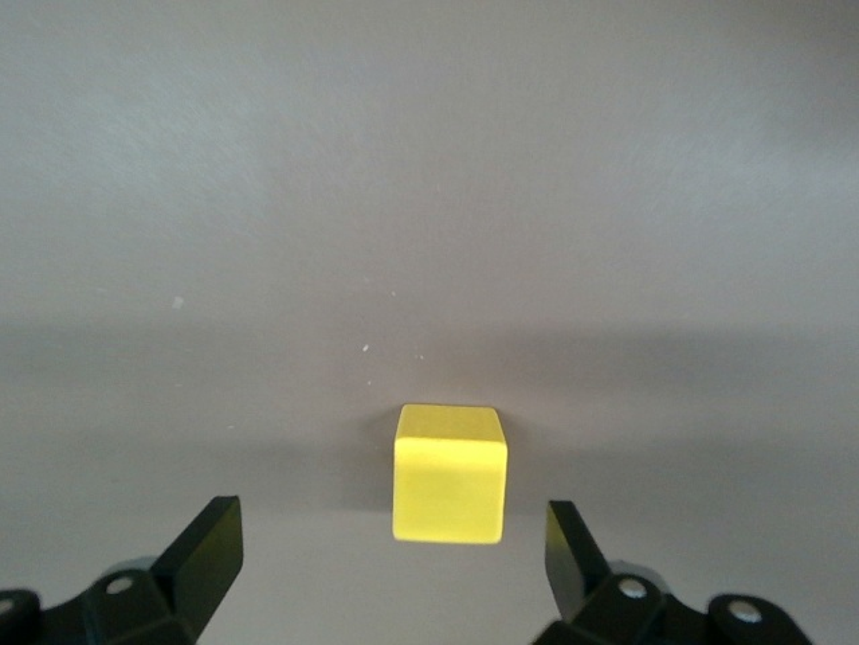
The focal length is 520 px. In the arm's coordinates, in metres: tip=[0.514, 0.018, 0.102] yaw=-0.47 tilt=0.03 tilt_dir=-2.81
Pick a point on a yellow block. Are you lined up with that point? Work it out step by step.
Yellow block: pixel (448, 446)
Spot straight below the gripper: (408, 446)
Error right in the picture ≈ 0.017 m
Error up in the picture ≈ 0.000 m
Picture right, in the arm's axes = (cos(yaw), sin(yaw)) = (cos(-0.47), sin(-0.47)) = (0.892, -0.453)
Picture up, in the arm's axes = (-sin(yaw), cos(yaw)) = (0.453, 0.892)
Move = error right × picture right + error up × picture up = 0.017 × (0.892, -0.453) + 0.000 × (0.453, 0.892) = (0.015, -0.008) m
Target = tip + move = (0.514, 0.018) + (0.015, -0.008) = (0.529, 0.010) m
Distance to move = √(0.015² + (-0.008)²) = 0.017 m
Lined up (within 0.02 m)? 0.017 < 0.02, so yes
